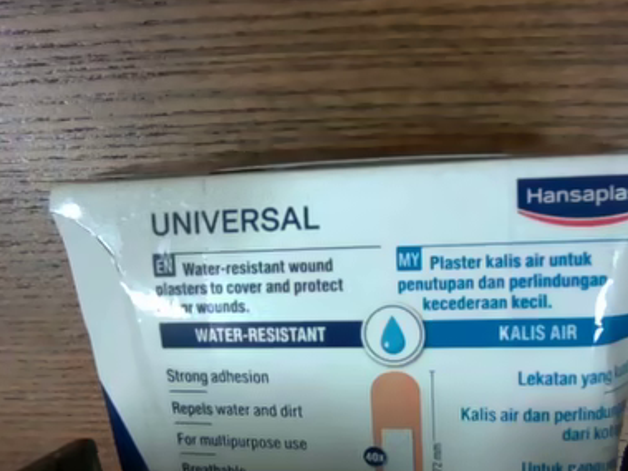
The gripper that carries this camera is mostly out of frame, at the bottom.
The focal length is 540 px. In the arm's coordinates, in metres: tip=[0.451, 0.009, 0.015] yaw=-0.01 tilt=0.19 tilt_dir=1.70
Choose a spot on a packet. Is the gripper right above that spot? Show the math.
Packet: pixel (367, 320)
Where the gripper would land: (373, 469)
Offset right in the image ≈ 0.000 m
Offset up in the image ≈ 0.033 m
Image right, in the arm's axes = (cos(yaw), sin(yaw)) = (cos(-0.01), sin(-0.01)) = (1.000, -0.010)
Image up, in the arm's axes = (-sin(yaw), cos(yaw)) = (0.010, 1.000)
Move = offset right × image right + offset up × image up = 0.000 × (1.000, -0.010) + 0.033 × (0.010, 1.000) = (0.000, 0.033) m
Goal = tip + move = (0.451, 0.009) + (0.000, 0.033) = (0.451, 0.042) m
Distance to move = √(0.000² + 0.033²) = 0.033 m
Lined up (within 0.02 m)? 0.033 ≥ 0.02, so no
